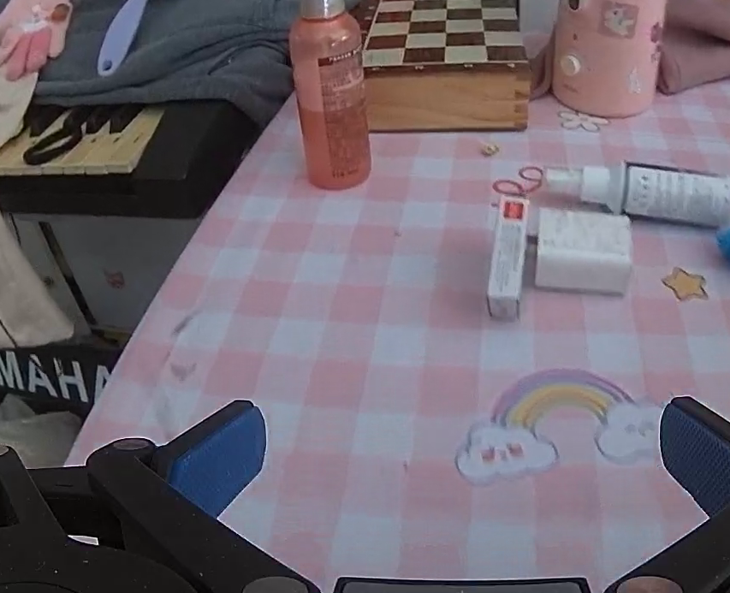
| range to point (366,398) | 296 mm |
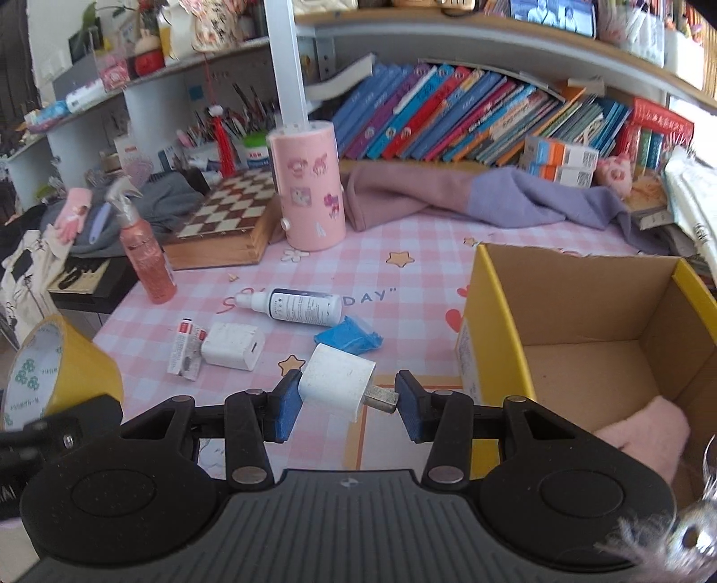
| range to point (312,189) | 397 mm |
